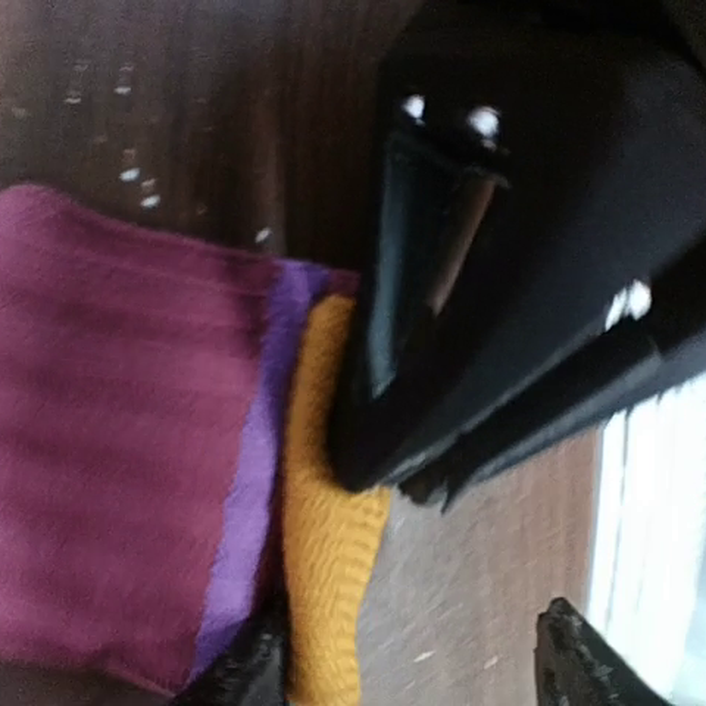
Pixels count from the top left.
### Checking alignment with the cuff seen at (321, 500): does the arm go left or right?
left

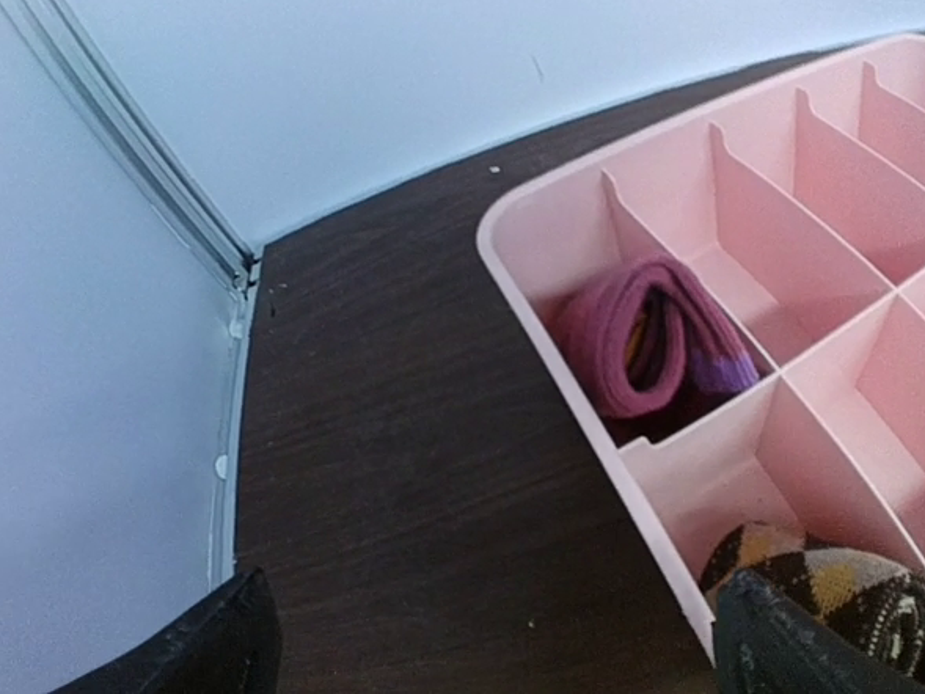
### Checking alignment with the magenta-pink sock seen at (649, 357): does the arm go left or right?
right

